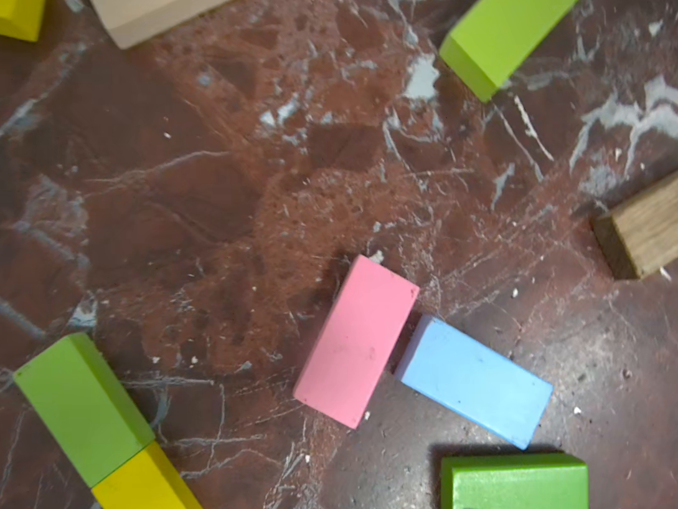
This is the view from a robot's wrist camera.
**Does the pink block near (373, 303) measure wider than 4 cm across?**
No

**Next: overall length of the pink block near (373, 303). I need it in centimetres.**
About 5.9 cm

